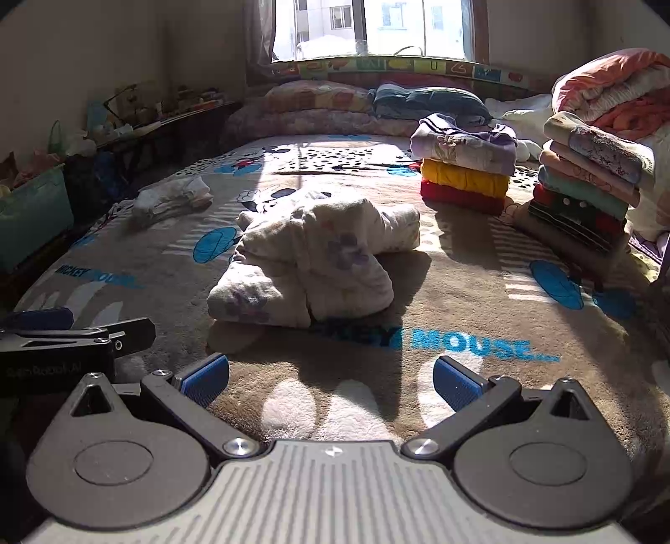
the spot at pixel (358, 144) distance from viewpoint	112.9 cm.
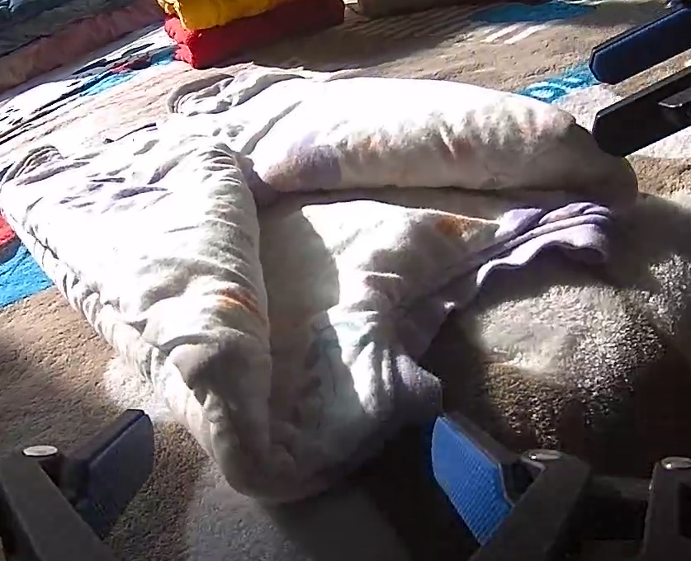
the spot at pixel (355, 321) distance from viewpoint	19.2 cm.
